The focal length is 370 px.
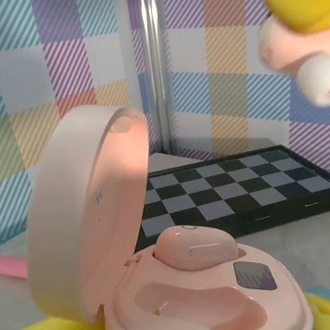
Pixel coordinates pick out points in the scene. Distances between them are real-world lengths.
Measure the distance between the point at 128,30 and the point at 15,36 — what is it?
0.251 metres

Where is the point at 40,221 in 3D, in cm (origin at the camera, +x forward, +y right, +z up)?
(5.3, -1.7, -0.8)

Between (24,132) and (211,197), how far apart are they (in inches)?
12.11

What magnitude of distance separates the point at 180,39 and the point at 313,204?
0.448 metres

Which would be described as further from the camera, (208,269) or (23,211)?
(23,211)

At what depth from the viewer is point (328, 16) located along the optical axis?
77 millimetres

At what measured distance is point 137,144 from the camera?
89mm

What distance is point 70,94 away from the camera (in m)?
0.656

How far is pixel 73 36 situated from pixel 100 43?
62 mm

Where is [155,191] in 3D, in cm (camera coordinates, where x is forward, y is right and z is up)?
(55.5, -1.4, -4.0)

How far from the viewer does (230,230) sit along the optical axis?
18.71 inches

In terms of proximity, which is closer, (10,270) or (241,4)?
(10,270)

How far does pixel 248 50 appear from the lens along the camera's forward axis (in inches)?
27.00

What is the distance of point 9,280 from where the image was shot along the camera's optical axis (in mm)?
473

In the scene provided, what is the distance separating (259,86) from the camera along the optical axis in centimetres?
69.9

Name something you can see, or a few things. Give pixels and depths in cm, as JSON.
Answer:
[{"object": "pink earbud", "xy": [309, 59], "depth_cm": 8.5}]

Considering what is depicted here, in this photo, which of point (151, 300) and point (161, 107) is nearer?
point (151, 300)

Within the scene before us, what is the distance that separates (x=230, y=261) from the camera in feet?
0.273
